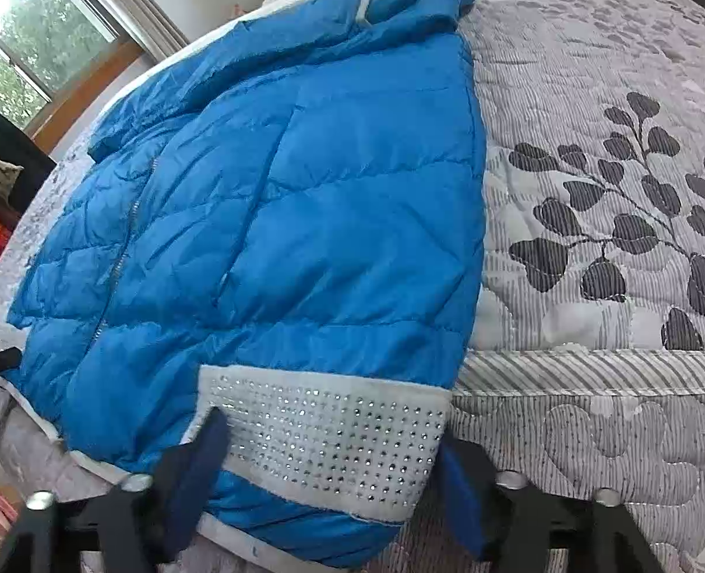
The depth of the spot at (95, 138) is 14.4 in.
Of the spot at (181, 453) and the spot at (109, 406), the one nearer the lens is the spot at (181, 453).
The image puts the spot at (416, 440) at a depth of 3.8 in.
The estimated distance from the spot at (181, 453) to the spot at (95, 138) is 19.0 in.
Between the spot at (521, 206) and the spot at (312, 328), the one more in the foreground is the spot at (312, 328).
